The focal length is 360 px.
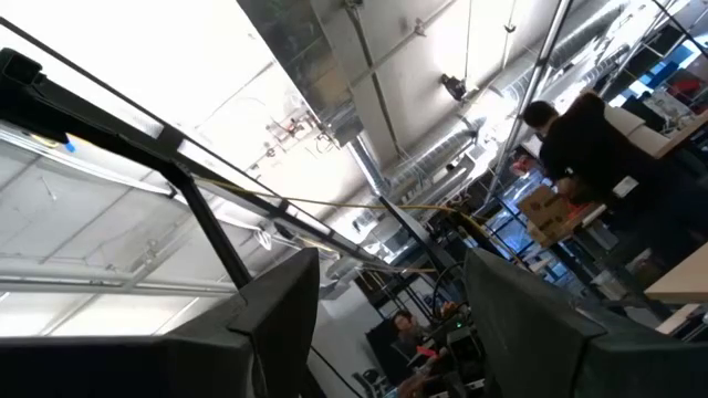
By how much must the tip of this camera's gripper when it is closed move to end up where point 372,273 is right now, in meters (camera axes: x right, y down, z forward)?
(0.171, 0.826, 4.070)

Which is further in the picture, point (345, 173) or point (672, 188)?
point (345, 173)

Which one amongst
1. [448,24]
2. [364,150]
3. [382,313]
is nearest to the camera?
[448,24]

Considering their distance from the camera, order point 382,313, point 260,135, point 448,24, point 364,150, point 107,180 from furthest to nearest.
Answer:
1. point 382,313
2. point 364,150
3. point 448,24
4. point 260,135
5. point 107,180

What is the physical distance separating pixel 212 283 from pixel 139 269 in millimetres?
847

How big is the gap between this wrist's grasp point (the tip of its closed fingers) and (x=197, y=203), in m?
0.854

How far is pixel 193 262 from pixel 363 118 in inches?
78.46

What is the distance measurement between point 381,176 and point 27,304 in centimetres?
301.3

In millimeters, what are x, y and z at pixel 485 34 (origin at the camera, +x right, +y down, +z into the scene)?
(1170, -1507, 3277)

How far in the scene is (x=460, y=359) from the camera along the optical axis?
0.620m

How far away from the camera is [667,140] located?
1.999 meters

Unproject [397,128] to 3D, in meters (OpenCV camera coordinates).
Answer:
(0.410, -0.712, 3.614)

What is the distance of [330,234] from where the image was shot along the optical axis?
3.407 m

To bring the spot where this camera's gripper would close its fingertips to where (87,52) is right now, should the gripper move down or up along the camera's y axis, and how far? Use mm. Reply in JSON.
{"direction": "up", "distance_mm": 680}

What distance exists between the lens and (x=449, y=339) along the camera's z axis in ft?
2.064

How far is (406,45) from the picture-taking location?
2.804 m

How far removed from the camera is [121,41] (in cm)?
165.2

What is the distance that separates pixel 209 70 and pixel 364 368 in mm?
2985

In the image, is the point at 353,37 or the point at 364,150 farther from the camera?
the point at 364,150

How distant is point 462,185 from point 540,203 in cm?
227.8

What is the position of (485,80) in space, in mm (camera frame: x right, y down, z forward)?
(1377, -1288, 3866)

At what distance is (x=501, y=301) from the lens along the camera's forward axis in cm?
8.2

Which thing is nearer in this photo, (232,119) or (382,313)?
(232,119)

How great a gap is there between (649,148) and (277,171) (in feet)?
8.275

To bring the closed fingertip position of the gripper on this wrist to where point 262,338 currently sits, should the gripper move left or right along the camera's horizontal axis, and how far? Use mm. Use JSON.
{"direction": "left", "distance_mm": 27}

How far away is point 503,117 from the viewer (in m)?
4.262

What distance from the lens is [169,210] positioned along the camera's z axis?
272.4cm
